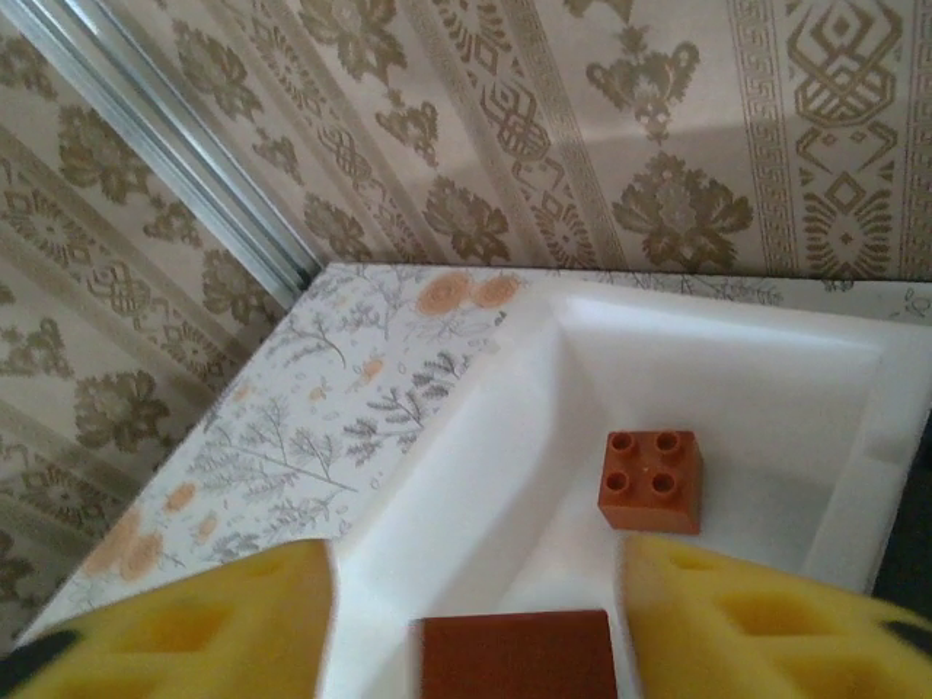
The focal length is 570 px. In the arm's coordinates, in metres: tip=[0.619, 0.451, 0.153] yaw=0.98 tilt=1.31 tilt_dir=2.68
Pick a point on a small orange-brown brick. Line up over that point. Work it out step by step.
Small orange-brown brick: at (651, 469)
Spot straight below the gripper: (511, 599)
Error right in the image ≈ 0.023 m
Error up in the image ≈ 0.075 m
Image right, in the arm's axes = (cos(yaw), sin(yaw)) = (cos(0.98), sin(0.98)) = (0.557, 0.830)
Image up, in the arm's axes = (-sin(yaw), cos(yaw)) = (-0.830, 0.557)
Move = error right × image right + error up × image up = 0.023 × (0.557, 0.830) + 0.075 × (-0.830, 0.557) = (-0.049, 0.061) m
Target = tip + move = (0.619, 0.451) + (-0.049, 0.061) = (0.570, 0.512) m
Distance to move = √((-0.049)² + 0.061²) = 0.078 m
Lined up to begin with (within 0.02 m)? 0.078 ≥ 0.02, so no
